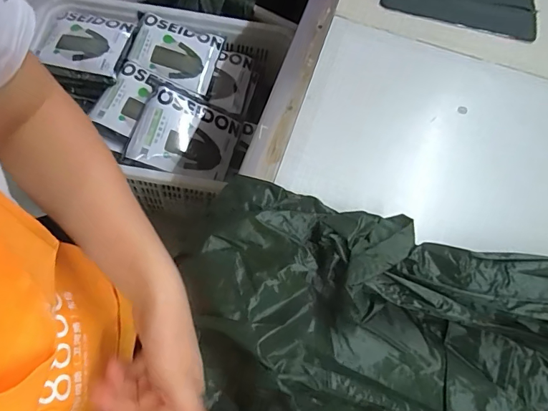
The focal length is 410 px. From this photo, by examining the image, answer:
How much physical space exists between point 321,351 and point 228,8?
1152 millimetres

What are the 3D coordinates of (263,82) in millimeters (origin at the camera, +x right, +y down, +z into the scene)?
(-39, -397, 1351)

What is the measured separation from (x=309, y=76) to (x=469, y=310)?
0.404 meters

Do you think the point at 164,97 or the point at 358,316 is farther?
the point at 164,97

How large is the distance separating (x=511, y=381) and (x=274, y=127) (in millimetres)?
428

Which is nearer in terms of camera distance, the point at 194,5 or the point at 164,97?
the point at 164,97

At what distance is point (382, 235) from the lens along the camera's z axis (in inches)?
19.68

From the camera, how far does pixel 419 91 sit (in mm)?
677

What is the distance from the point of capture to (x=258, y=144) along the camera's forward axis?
0.597m

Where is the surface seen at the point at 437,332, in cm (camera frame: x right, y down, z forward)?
(19.1, 15.1, 50.9)

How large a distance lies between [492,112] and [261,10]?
88.2 centimetres

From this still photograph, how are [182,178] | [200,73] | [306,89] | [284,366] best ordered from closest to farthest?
[284,366] < [306,89] < [182,178] < [200,73]

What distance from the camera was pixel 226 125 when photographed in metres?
1.142

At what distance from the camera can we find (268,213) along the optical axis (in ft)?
1.699

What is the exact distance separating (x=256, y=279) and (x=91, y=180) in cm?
22.0

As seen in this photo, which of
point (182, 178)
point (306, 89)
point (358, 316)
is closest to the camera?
point (358, 316)

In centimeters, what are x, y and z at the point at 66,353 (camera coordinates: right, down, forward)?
(-17.3, 12.4, 33.0)

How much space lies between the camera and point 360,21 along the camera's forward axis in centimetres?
73.9

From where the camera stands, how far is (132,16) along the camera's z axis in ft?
4.084

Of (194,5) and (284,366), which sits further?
(194,5)

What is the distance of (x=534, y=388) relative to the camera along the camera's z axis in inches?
19.26

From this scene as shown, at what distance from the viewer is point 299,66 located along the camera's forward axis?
66.4 cm

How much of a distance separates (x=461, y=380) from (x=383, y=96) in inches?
16.13
